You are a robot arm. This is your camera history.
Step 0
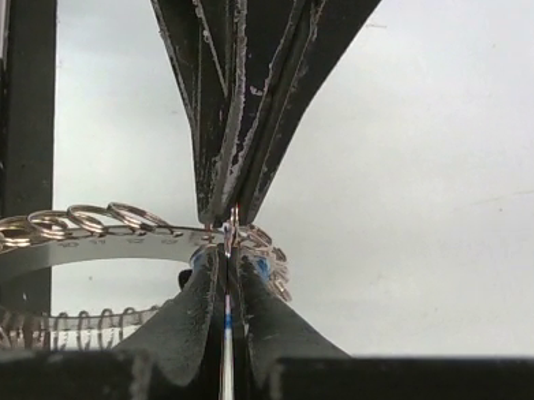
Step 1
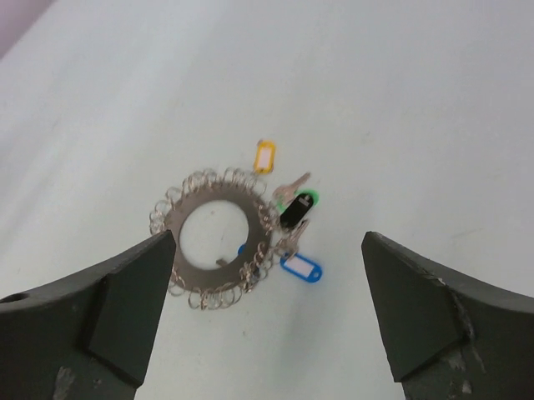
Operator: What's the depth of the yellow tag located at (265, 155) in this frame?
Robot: About 43.0 centimetres
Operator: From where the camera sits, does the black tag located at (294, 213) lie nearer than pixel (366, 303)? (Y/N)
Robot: N
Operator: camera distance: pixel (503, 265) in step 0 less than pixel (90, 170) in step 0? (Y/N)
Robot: N
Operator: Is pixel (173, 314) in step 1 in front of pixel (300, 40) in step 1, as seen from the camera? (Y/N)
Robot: Y
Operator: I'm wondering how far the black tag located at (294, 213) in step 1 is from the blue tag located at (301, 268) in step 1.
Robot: About 6.6 centimetres
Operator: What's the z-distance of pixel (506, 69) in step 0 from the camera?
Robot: About 60.2 centimetres
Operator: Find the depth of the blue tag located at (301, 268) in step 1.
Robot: About 35.3 centimetres
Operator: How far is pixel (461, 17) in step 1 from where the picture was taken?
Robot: About 47.6 centimetres
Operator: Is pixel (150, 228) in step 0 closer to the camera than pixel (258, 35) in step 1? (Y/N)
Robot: Y
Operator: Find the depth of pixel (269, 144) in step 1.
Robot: About 43.7 centimetres
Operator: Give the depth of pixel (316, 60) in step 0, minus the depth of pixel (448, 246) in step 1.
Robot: -20.3 centimetres
